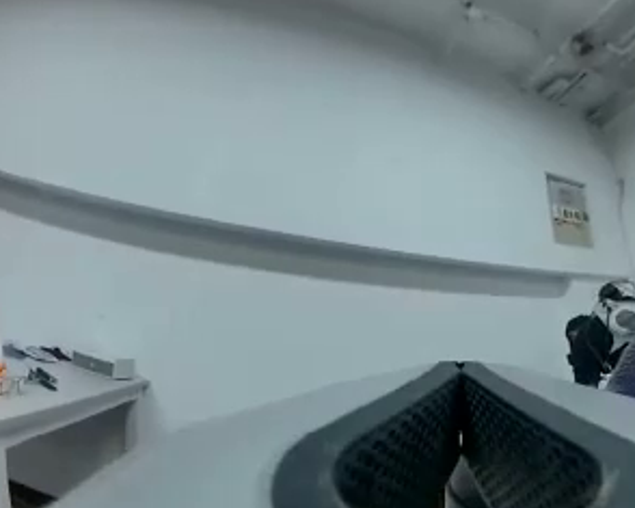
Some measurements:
Checking: how far is the spot at column 620, row 31 from my camera right now? Reply in plain English. Roughly 1.36 m from the viewpoint.
how far the spot at column 363, row 290 from the spot at column 487, row 264
Reply in plain English. Approximately 0.76 m.
how far away is the spot at column 487, row 264 from the camera in this shot
Reply in plain English. Close to 1.76 m.
